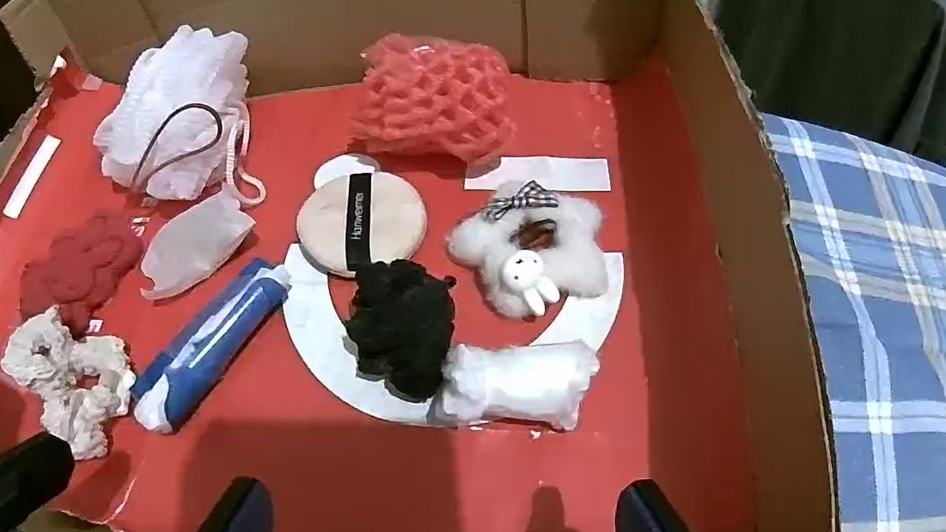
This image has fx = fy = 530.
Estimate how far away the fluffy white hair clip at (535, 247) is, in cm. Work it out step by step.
Physical size ≈ 5.6 cm
Edges: (451, 256), (596, 242)
Size in pixels = sqrt((596 - 451)^2 + (256 - 242)^2) = 146 px
Depth = focal length * physical size / size in pixels = 530 * 5.6 / 146 = 20.3 cm
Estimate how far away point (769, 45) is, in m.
0.711
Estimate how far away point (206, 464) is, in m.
0.179
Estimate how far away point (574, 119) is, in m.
0.241
